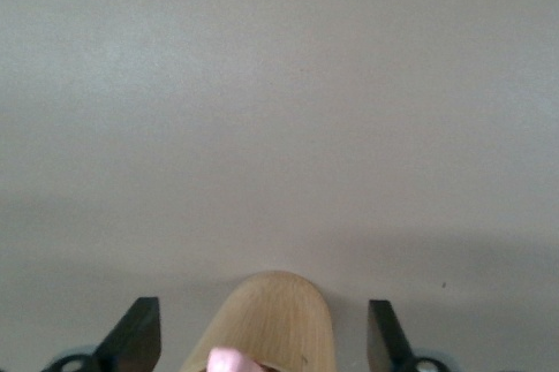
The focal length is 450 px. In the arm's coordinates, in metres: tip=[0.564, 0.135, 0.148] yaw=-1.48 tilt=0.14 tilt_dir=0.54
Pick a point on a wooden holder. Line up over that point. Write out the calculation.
Wooden holder: pixel (274, 319)
Where the gripper would land: (267, 317)
Error right in the image ≈ -0.004 m
Error up in the image ≈ -0.027 m
Image right, in the arm's axes = (cos(yaw), sin(yaw)) = (cos(-1.48), sin(-1.48)) = (0.091, -0.996)
Image up, in the arm's axes = (-sin(yaw), cos(yaw)) = (0.996, 0.091)
Move = error right * image right + error up * image up = -0.004 * (0.091, -0.996) + (-0.027) * (0.996, 0.091) = (-0.027, 0.002) m
New position = tip + move = (0.564, 0.135) + (-0.027, 0.002) = (0.537, 0.137) m
Length of the move = sqrt((-0.027)^2 + 0.002^2) = 0.027 m
Already lined up (within 0.02 m)? 0.027 >= 0.02, so no
